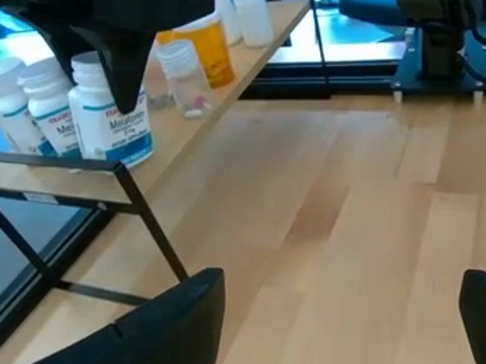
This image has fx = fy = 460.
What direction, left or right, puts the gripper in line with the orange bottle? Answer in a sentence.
Horizontally, the orange bottle is offset from the gripper to the left.
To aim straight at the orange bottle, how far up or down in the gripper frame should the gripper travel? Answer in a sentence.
Viewed through the wrist-mounted camera, the orange bottle is displaced vertically from the gripper's boresight by 7.4 centimeters up.
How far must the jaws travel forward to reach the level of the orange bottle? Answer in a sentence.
In the gripper's forward direction, the gap from the tips to the orange bottle measures 34.9 centimeters.
